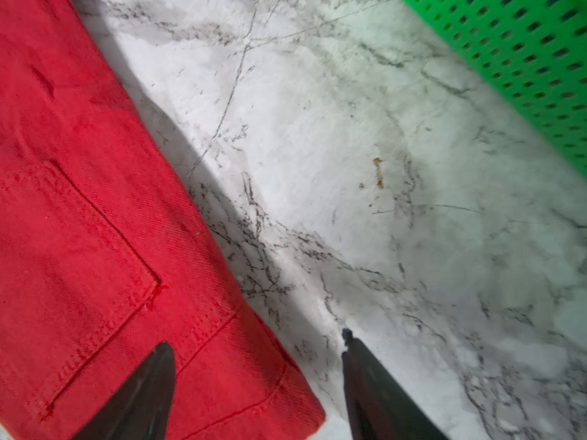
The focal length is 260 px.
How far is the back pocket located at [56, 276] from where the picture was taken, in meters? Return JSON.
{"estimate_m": 0.14}

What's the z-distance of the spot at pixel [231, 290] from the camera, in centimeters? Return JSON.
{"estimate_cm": 14}

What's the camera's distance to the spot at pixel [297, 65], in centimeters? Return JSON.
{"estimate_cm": 17}

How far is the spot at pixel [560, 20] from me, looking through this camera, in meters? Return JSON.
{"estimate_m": 0.11}

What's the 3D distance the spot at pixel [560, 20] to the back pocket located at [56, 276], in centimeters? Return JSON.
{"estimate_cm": 27}

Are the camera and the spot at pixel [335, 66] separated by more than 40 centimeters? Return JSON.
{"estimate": false}

